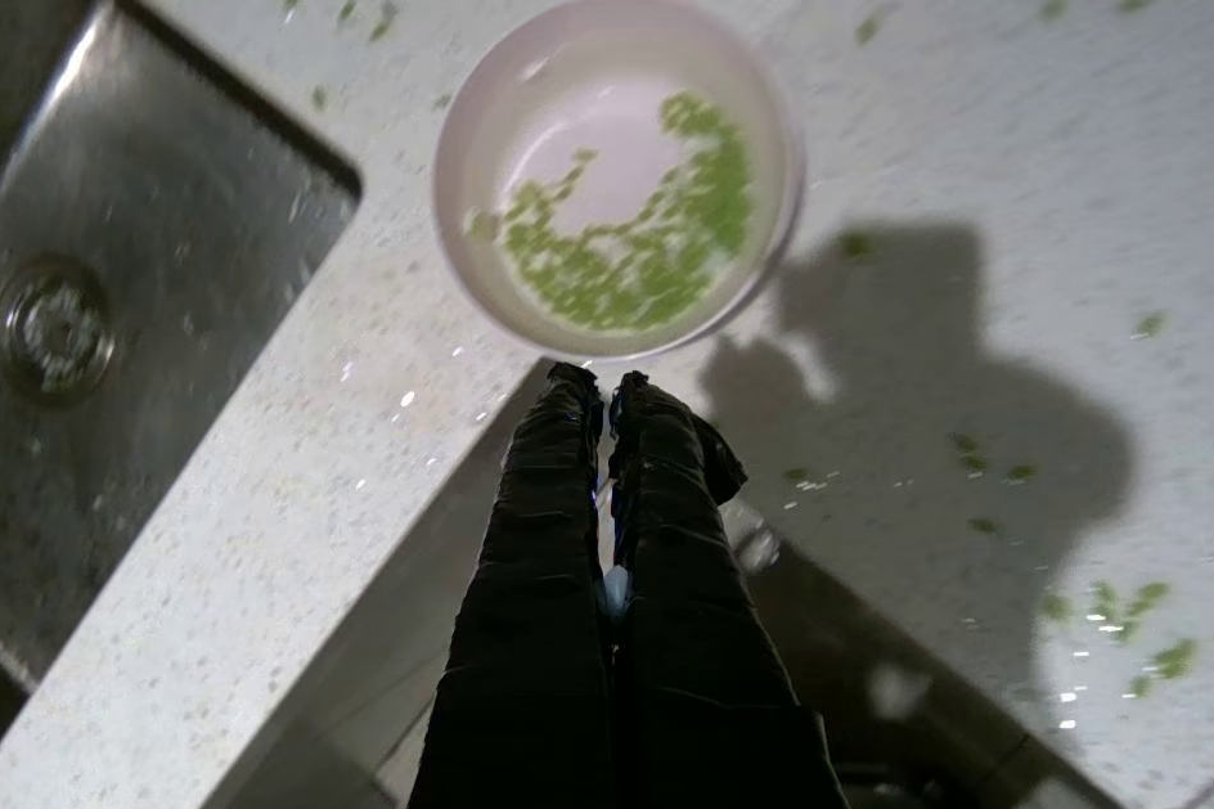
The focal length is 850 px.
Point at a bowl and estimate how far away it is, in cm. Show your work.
Pixel: (616, 172)
Edges: (434, 179), (803, 179)
Size in the image = 803 − 434 = 369 px
Real size ≈ 12.9 cm
Distance from the camera = focal length × real size ÷ size in the image = 850 × 12.9 ÷ 369 = 29.7 cm
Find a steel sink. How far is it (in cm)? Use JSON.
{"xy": [10, 336], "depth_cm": 63.6}
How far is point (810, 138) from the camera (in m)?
0.300
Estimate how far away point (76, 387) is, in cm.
62.7
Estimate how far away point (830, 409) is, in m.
0.304
